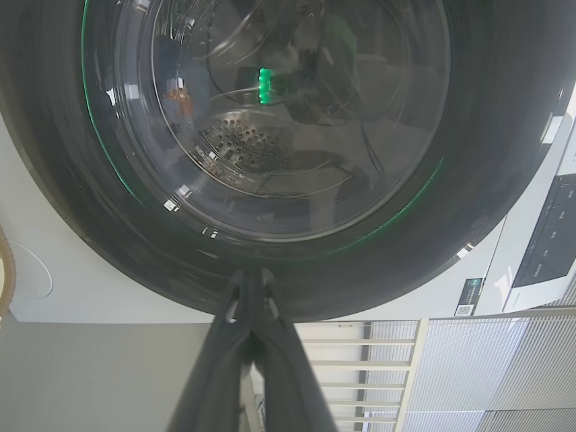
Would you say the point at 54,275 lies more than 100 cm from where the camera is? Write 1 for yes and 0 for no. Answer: 0
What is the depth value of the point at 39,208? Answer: 35.1 cm
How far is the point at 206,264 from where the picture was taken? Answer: 33.8 cm
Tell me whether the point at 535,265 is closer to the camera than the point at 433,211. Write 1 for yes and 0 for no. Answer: 0
